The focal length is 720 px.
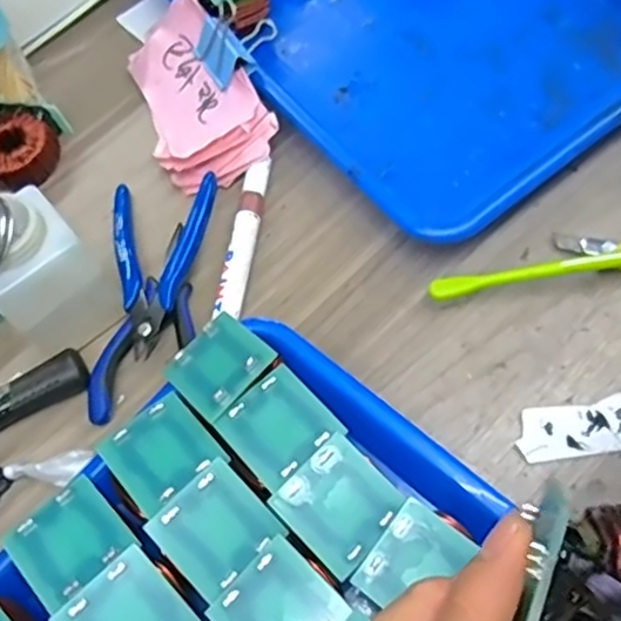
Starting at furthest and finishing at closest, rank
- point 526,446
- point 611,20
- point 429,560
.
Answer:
point 611,20 → point 526,446 → point 429,560

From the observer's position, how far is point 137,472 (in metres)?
0.327

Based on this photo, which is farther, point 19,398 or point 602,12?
point 602,12

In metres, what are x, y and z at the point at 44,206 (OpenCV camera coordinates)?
(-0.134, -0.052, 0.359)

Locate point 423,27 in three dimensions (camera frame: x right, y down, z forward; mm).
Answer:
(79, -199, 506)

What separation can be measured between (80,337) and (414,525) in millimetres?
209

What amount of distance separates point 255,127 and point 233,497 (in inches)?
8.84

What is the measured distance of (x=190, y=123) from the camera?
458 mm

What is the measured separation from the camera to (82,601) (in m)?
0.299

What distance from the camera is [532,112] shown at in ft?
1.500

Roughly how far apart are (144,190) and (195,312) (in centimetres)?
10.1

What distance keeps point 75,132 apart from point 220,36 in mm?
128

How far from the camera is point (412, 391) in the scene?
38.7 centimetres

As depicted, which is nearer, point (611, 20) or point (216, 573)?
point (216, 573)

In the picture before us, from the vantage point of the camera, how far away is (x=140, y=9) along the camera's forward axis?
1.712ft

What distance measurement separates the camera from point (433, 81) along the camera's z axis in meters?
0.483

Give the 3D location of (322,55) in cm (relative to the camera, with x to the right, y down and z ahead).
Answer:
(0.8, -17.4, 49.2)

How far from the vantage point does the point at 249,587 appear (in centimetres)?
30.2

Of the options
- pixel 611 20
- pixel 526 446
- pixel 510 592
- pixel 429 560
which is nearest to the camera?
pixel 510 592

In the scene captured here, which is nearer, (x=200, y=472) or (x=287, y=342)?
(x=200, y=472)

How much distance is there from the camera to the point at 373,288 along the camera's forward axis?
0.416 meters

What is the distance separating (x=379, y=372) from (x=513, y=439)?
78 mm

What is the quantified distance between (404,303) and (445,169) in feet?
0.306
